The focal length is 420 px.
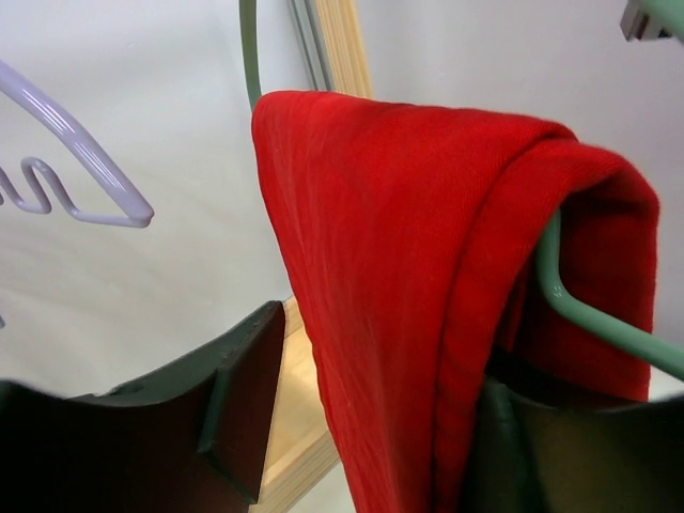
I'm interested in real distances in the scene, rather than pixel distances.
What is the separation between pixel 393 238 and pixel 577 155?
0.040 m

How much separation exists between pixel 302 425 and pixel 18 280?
386mm

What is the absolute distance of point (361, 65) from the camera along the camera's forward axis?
17.10 inches

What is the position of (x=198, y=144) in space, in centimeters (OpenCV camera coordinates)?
(-21.3, -16.0, 59.2)

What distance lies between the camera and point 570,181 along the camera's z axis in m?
0.072

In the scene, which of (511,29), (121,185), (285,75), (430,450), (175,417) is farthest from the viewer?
(285,75)

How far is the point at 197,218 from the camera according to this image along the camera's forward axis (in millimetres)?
619

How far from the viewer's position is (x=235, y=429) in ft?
0.293

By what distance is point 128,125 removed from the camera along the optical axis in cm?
53.1

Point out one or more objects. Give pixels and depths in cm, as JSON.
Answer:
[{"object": "red cloth", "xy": [406, 267], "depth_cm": 8.9}]

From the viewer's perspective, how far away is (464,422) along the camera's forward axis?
8.5 cm

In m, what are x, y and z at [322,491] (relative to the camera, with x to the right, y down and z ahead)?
(-0.026, 0.243, 0.430)

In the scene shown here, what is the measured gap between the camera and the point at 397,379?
0.096 meters

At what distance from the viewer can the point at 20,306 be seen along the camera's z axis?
0.508 metres

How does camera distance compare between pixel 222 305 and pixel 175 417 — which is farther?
pixel 222 305

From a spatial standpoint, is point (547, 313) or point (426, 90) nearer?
point (547, 313)

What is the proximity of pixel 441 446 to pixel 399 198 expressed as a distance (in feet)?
0.181

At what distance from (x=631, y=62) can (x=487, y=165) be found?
0.413 m
